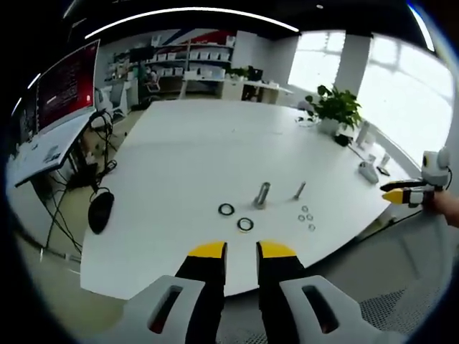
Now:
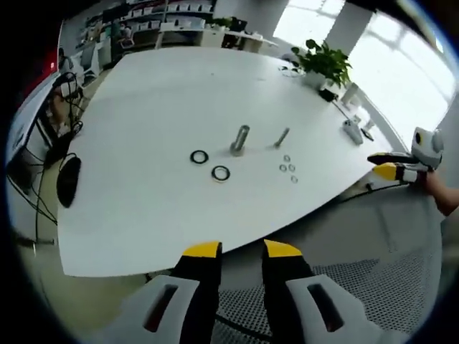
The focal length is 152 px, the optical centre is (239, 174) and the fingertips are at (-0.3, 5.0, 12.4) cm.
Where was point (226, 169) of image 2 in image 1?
[250, 221]
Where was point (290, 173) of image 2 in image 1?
[308, 221]
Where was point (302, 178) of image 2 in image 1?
[319, 226]
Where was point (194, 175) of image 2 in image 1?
[222, 226]
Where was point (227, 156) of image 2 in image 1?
[251, 209]
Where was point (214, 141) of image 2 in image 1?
[239, 195]
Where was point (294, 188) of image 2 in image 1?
[312, 236]
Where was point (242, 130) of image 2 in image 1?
[263, 187]
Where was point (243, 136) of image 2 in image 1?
[265, 192]
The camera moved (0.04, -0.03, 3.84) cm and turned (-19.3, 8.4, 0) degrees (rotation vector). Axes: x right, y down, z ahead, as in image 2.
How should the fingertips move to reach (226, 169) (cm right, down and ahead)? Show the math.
In image 1: (250, 221)
Lens distortion: small
With the camera's turn undone = (250, 221) rotated by (19.3, -8.4, 0) degrees = (227, 168)
Disparity in x = 227 - 226 = 1 px, too small to triangulate
Depth: about 29.0 cm
Right of the camera = (x - centre x) * depth / focal length = (226 - 239) * 29.0 / 152 = -2.5 cm
Down from the camera = (y - centre y) * depth / focal length = (169 - 174) * 29.0 / 152 = -1.0 cm
From the fingertips = (right, down, depth) - fingertips = (-2.5, -1.0, 29.0) - (-0.3, 5.0, 12.4) = (-2.2, -6.0, 16.6) cm
Between the fingers? no
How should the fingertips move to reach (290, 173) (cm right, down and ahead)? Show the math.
In image 1: (308, 221)
Lens distortion: too large to triangulate
Depth: about 33.2 cm
Right of the camera: about 11.7 cm
Down from the camera: about -0.4 cm
From the fingertips = (right, down, depth) - fingertips = (11.7, -0.4, 33.2) - (-0.3, 5.0, 12.4) = (12.0, -5.4, 20.8) cm
Between the fingers? no
